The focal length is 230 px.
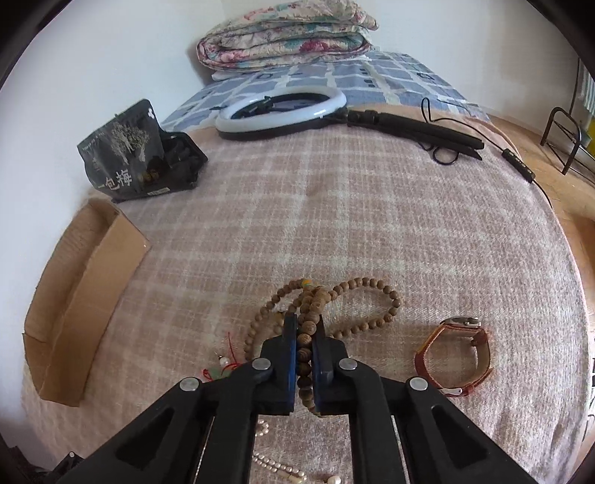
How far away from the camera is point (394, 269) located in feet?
0.57

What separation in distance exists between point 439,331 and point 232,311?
158mm

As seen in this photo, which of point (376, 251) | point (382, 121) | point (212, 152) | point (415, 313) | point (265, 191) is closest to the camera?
point (415, 313)

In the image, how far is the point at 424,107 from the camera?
344 mm

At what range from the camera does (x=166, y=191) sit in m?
0.30

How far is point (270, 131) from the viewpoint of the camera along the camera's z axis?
325 millimetres

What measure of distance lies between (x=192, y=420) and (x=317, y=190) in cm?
22.8

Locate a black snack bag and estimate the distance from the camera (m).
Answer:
(124, 159), 0.260 m

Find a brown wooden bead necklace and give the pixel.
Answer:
(366,284)

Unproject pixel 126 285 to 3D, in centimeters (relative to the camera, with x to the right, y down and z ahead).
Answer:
(-20.0, 4.6, 21.3)

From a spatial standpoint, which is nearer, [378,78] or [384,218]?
[384,218]

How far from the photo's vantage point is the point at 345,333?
15.2 cm

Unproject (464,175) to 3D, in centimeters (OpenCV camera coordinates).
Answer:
(21.0, -8.9, 22.8)

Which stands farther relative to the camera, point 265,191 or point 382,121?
point 382,121

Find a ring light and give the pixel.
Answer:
[281, 113]

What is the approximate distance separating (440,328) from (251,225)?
0.19 metres

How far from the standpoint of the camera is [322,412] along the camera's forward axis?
6.1 cm

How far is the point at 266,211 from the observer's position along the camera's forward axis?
0.24 meters

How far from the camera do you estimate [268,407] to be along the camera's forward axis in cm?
6.1

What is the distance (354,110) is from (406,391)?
0.37 m
